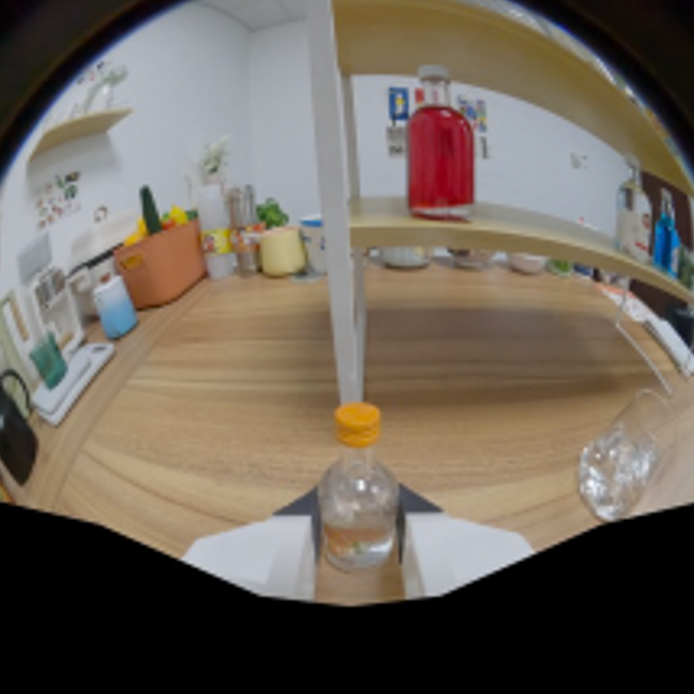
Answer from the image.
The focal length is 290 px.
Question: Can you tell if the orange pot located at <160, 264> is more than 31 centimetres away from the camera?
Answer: yes

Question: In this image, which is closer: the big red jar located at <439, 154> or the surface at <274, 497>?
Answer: big red jar located at <439, 154>

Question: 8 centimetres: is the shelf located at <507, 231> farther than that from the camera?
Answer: yes

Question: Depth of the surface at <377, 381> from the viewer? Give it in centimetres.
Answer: 27.2

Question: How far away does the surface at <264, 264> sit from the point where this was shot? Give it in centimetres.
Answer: 54.4

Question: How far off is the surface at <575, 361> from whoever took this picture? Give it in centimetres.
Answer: 26.7

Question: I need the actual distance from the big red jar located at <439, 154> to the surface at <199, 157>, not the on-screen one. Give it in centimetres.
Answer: 142.5

